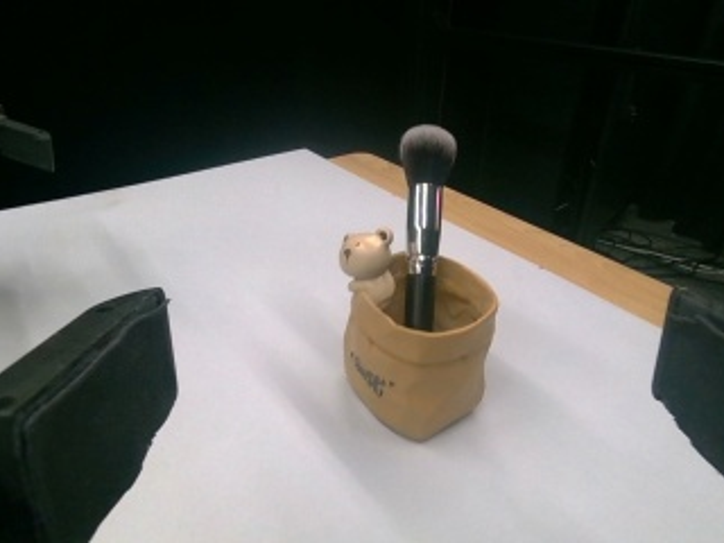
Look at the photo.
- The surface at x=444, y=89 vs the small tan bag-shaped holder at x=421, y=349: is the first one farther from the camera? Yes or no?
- yes
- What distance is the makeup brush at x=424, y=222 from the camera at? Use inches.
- 10.6 inches
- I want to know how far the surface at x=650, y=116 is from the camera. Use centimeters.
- 156.1 centimeters
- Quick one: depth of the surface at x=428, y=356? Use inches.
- 9.3 inches
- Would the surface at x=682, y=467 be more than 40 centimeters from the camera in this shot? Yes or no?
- no
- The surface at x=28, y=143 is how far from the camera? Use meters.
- 0.322 meters
